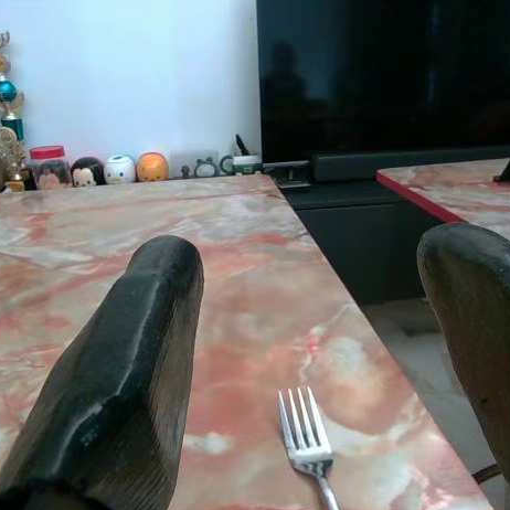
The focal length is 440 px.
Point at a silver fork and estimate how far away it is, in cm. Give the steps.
Pixel: (309, 443)
Edge pixels: (292, 466), (332, 453)
Apparent size = √((332 - 292)² + (466 - 453)²) = 42 px
True size ≈ 2.5 cm
Depth = focal length × true size / apparent size = 440 × 2.5 / 42 = 26.2 cm
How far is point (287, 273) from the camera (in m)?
0.475
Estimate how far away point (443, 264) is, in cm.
9.2
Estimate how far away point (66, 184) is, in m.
1.378
